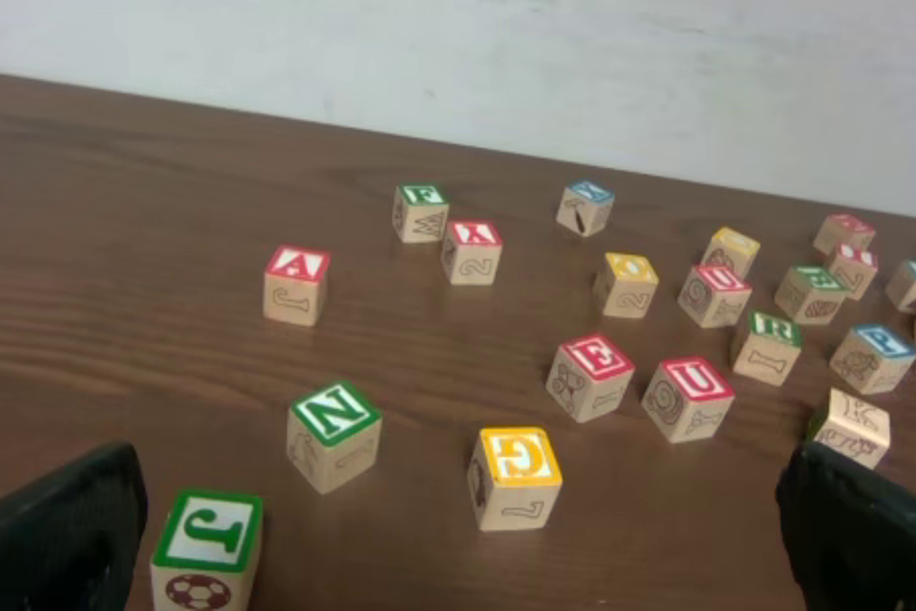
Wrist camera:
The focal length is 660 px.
**If the column index for the cube near (334, 419) were accidentally copied from the pale block near (589, 377), would it be too small or too large, with columns numbered left to right?**
too large

**If the pale block near (589, 377) and the cube near (334, 419) were accidentally swapped, on which side of the pale block near (589, 377) would the cube near (334, 419) then be, left or right?**
right

